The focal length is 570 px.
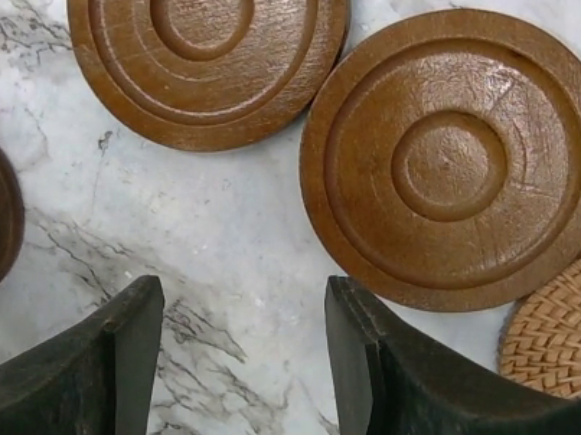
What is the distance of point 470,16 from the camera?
196mm

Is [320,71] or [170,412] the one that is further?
[170,412]

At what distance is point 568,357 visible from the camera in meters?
0.216

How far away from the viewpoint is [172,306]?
24.5cm

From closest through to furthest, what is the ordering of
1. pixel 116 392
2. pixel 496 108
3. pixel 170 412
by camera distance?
pixel 116 392, pixel 496 108, pixel 170 412

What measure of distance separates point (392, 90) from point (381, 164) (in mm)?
27

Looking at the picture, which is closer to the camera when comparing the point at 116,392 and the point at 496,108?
the point at 116,392

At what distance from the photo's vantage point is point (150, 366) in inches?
5.21

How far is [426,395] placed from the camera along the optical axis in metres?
0.071

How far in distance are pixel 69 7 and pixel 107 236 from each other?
0.095m

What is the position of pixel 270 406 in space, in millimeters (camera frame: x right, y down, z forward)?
(-9, 82, 246)

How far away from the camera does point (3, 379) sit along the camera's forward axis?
0.264 feet

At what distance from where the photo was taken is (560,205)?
203 mm

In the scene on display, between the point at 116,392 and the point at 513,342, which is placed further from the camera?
the point at 513,342

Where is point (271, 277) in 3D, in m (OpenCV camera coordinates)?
(-0.008, 0.025, 0.235)

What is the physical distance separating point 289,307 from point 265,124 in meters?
0.076

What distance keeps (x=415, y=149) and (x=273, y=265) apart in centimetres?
7.4

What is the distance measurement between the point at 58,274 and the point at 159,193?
2.48 inches

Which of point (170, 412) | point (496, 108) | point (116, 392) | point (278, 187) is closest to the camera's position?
point (116, 392)

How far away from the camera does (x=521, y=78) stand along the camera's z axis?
19.9 cm

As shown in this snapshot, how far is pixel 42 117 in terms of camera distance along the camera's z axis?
0.786 ft

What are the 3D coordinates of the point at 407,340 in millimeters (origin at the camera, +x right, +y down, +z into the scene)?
(20, 21, 98)
